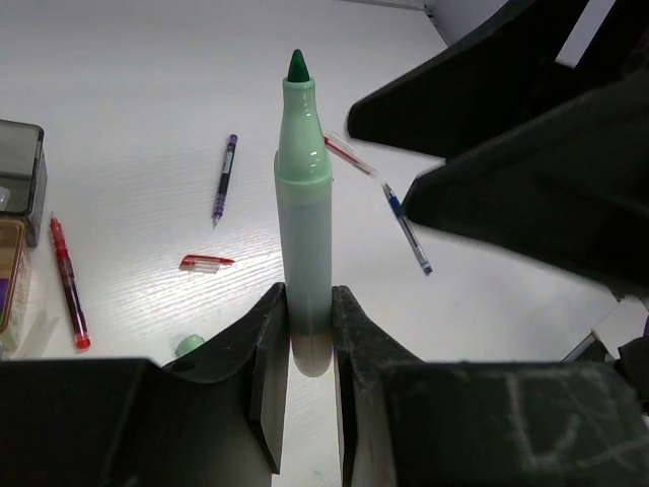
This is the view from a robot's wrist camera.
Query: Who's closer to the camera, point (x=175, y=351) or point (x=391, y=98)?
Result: That's point (x=391, y=98).
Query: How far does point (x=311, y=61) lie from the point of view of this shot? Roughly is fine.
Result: Maybe 59 centimetres.
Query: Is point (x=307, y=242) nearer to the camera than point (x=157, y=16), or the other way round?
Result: The nearer one is point (x=307, y=242).
